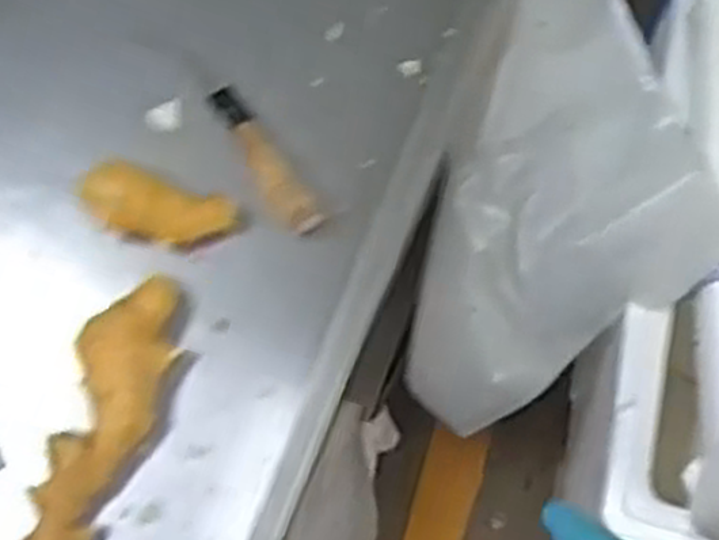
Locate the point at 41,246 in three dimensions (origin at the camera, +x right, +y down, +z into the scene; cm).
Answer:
(-19.7, -1.6, 68.4)

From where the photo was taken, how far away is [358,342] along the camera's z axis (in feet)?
2.127

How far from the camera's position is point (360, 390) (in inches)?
47.30

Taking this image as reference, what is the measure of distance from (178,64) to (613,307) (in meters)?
0.362

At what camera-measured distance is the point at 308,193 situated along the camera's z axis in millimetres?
682

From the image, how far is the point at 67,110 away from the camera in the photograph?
28.21 inches

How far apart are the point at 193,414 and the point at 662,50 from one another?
1.584ft

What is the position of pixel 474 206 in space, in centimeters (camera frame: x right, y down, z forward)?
(8.6, -4.7, 79.8)

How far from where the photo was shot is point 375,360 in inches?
48.13

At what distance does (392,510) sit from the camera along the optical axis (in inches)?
54.67

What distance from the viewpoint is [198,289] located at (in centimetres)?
67.4

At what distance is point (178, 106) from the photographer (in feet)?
2.248

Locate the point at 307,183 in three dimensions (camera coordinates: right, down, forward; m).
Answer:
(-0.033, -0.055, 0.685)

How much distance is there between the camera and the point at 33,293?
674 millimetres

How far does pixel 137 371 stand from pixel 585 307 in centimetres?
34.2

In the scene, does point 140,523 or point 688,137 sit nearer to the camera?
point 140,523

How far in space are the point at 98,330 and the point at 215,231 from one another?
9.4 cm

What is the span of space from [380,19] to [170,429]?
0.975 feet

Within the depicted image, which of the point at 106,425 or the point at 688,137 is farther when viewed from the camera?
the point at 688,137

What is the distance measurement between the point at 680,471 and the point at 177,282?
36.9cm

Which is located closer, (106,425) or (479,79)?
(106,425)
